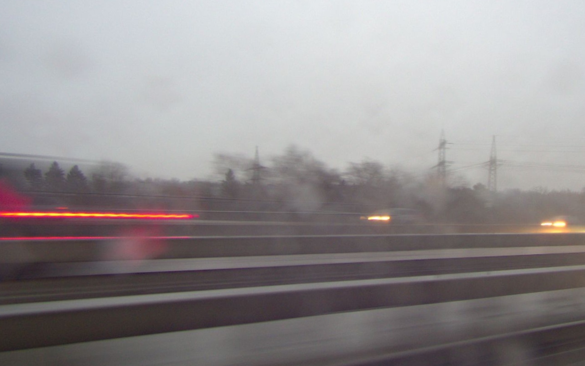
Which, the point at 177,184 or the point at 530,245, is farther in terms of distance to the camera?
the point at 177,184

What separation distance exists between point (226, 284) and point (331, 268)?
1081 mm

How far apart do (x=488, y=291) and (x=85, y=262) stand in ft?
9.19

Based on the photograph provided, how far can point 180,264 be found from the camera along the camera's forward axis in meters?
3.80

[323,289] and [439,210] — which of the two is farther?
[439,210]

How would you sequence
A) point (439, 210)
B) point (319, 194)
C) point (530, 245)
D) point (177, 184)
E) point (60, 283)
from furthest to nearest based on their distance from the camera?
point (439, 210) > point (319, 194) > point (177, 184) > point (530, 245) > point (60, 283)

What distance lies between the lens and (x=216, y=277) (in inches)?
159

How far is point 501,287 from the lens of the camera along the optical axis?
310 centimetres

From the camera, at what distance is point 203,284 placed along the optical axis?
13.0 ft

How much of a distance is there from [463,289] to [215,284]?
2.15 meters

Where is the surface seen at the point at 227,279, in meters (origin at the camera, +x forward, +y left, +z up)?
(4.07, 0.57, -0.83)

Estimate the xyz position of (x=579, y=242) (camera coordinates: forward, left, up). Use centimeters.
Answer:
(558, -386, -76)

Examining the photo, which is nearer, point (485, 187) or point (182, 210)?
point (182, 210)

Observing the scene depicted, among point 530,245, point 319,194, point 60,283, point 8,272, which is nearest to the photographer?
point 8,272

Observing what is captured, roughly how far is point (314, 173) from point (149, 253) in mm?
38603

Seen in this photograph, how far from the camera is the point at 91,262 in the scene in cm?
332

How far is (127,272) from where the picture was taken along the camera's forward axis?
12.2ft

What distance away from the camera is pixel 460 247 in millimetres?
4946

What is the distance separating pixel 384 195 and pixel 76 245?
128ft

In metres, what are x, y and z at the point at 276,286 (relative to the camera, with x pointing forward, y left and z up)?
(4.17, 0.14, -0.92)

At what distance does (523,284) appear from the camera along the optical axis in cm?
311

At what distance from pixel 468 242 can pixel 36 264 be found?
3.87m

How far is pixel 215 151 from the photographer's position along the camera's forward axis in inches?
234
